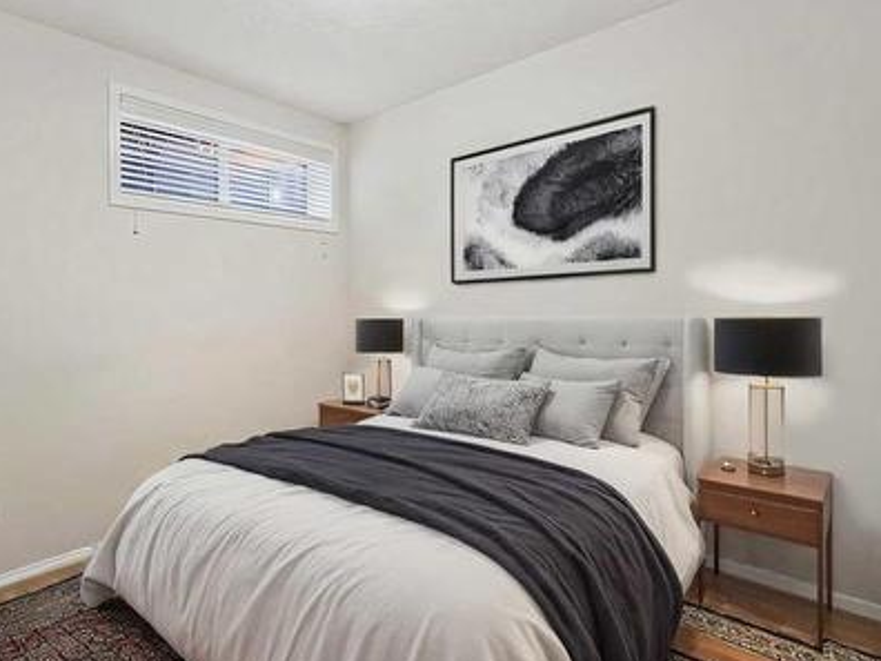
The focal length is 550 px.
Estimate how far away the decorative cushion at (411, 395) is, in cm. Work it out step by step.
Opposite edges: (429, 367), (398, 416)
Actual size ~ 31.9 cm
Apparent size = sqrt((429 - 398)**2 + (416 - 367)**2) = 58 px
Depth = focal length * actual size / apparent size = 550 * 31.9 / 58 = 302.5 cm
